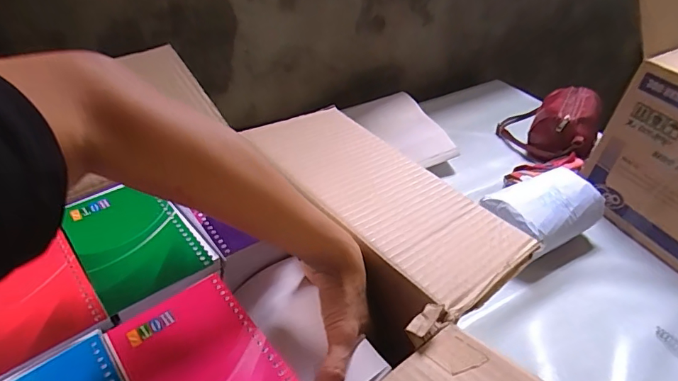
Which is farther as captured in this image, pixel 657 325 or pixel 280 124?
pixel 657 325

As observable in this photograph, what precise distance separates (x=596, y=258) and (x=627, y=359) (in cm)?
18.1

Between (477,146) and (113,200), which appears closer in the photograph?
(113,200)

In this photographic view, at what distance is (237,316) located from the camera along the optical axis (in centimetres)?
30.4

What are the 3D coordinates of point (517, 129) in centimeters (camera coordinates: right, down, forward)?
(43.1, -14.7, 104.9)

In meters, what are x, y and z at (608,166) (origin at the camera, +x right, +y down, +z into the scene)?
(0.495, -0.044, 0.798)

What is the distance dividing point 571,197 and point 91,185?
0.693m

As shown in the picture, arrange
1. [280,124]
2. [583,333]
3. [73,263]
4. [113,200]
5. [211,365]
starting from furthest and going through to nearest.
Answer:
[583,333], [280,124], [113,200], [73,263], [211,365]

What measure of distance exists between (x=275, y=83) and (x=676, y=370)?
34.64 inches

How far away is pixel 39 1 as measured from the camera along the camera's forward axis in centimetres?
66.0

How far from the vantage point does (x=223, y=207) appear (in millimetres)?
290

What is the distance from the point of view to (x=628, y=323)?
65.6 cm

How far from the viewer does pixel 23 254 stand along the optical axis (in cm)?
23.4

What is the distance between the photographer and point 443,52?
1138 mm

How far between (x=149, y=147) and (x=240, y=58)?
2.267 feet

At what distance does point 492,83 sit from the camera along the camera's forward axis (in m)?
1.206

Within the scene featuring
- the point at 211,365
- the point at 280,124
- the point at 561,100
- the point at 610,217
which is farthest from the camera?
the point at 561,100

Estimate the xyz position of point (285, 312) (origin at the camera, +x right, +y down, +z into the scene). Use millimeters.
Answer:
(-45, 102, 363)

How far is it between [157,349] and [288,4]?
29.42 inches

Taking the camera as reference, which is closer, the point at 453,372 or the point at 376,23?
the point at 453,372

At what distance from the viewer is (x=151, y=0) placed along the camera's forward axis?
2.357 ft

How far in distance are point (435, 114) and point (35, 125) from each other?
97.2 centimetres

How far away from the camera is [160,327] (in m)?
0.296
